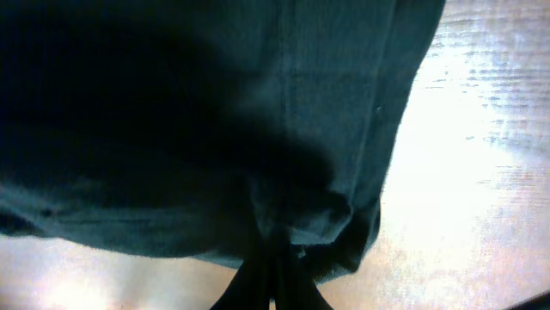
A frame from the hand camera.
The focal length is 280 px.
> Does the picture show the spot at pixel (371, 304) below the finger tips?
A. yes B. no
A.
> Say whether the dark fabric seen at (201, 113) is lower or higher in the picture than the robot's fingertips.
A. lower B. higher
B.
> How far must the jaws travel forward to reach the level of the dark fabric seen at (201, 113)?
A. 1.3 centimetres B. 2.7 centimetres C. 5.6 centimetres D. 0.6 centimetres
B.
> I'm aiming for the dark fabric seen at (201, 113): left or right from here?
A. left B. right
A.
